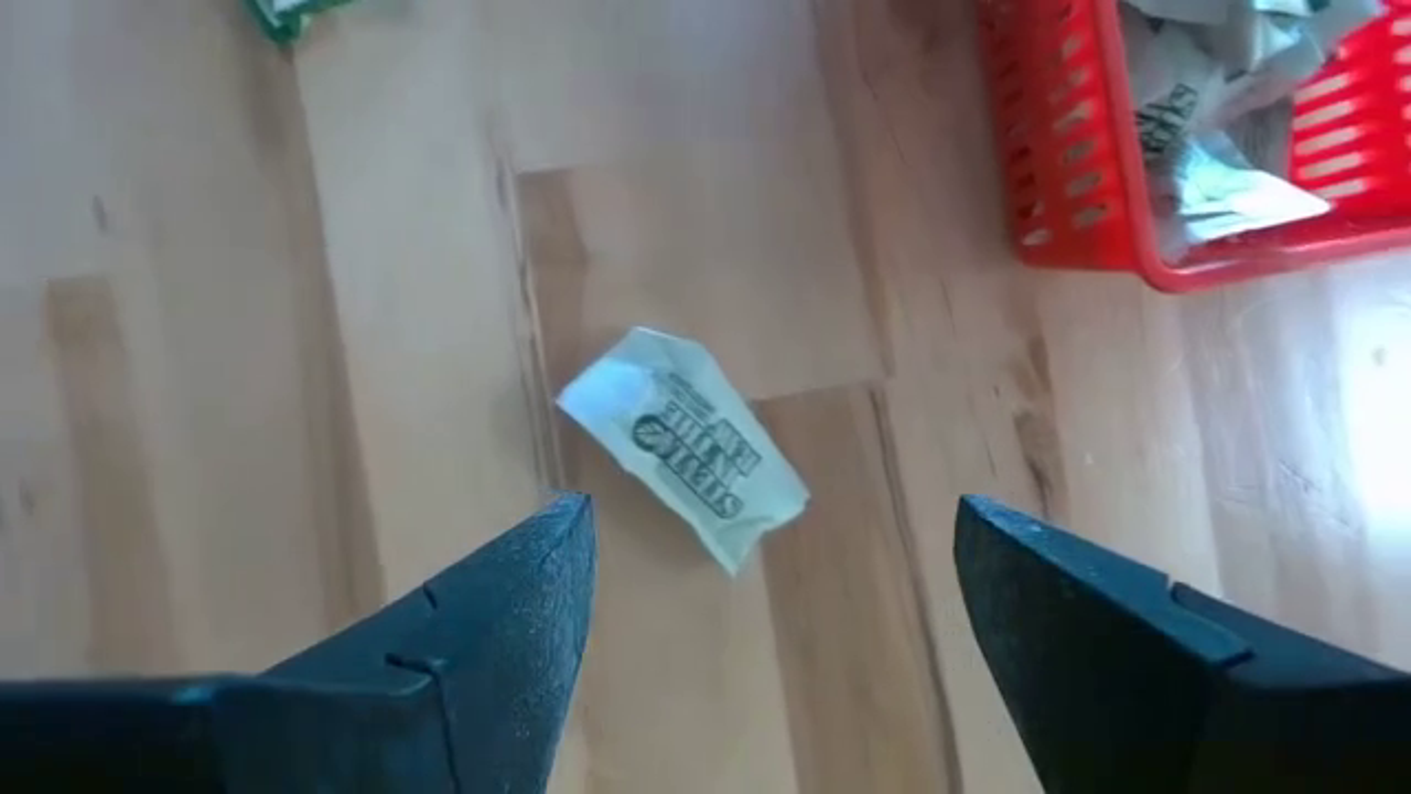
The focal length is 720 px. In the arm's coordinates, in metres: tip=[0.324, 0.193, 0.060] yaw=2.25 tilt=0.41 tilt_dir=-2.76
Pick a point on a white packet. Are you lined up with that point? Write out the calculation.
White packet: pixel (653, 404)
Going straight down, the gripper lands at: (725, 488)
Error right in the picture ~ -0.017 m
Error up in the picture ~ 0.020 m
Picture right, in the arm's axes = (cos(yaw), sin(yaw)) = (cos(2.25), sin(2.25)) = (-0.628, 0.778)
Picture up, in the arm's axes = (-sin(yaw), cos(yaw)) = (-0.778, -0.628)
Move = error right * picture right + error up * picture up = -0.017 * (-0.628, 0.778) + 0.020 * (-0.778, -0.628) = (-0.005, -0.026) m
Target = tip + move = (0.324, 0.193) + (-0.005, -0.026) = (0.319, 0.167) m
Distance to move = sqrt((-0.005)**2 + (-0.026)**2) = 0.026 m
Lined up (within 0.02 m)? 0.026 >= 0.02, so no
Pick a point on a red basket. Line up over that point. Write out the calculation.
Red basket: pixel (1054, 62)
Going straight down, the gripper lands at: (725, 488)
Error right in the picture ~ 0.070 m
Error up in the picture ~ 0.096 m
Picture right, in the arm's axes = (cos(yaw), sin(yaw)) = (cos(2.25), sin(2.25)) = (-0.628, 0.778)
Picture up, in the arm's axes = (-sin(yaw), cos(yaw)) = (-0.778, -0.628)
Move = error right * picture right + error up * picture up = 0.070 * (-0.628, 0.778) + 0.096 * (-0.778, -0.628) = (-0.119, -0.006) m
Target = tip + move = (0.324, 0.193) + (-0.119, -0.006) = (0.205, 0.187) m
Distance to move = sqrt((-0.119)**2 + (-0.006)**2) = 0.119 m
Lined up before the move (within 0.02 m)? 0.119 >= 0.02, so no
